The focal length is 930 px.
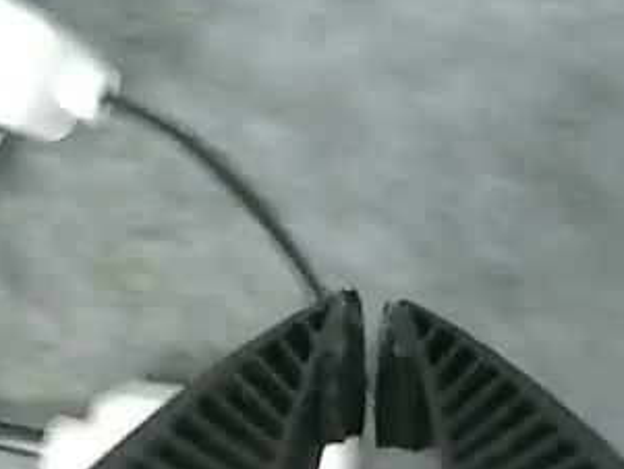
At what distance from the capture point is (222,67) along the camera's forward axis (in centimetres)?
20.5

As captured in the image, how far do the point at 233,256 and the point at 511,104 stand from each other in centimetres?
7.1

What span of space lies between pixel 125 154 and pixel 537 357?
0.337 feet

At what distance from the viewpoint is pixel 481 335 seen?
213 millimetres

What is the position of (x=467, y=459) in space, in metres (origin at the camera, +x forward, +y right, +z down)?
(0.100, 0.017, 0.024)

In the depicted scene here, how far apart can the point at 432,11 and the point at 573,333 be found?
8.2 centimetres

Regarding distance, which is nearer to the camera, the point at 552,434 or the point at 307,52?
the point at 552,434

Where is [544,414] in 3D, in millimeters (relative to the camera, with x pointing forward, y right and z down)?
(104, 26, 20)

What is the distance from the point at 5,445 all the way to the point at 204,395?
0.364 ft

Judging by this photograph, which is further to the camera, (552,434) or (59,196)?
(59,196)

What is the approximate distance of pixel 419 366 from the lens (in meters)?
0.117

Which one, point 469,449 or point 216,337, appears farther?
point 216,337

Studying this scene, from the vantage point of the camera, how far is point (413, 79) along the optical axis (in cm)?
20.8

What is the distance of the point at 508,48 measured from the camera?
210 millimetres

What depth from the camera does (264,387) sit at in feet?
0.374

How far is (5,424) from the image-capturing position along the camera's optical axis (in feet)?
0.674

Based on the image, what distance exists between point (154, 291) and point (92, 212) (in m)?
0.021

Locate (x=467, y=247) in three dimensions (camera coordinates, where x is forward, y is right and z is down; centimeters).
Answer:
(21.2, 3.5, 0.3)

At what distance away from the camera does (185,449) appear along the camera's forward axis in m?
0.101

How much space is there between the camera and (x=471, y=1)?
0.208 meters

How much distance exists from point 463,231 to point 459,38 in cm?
4.4
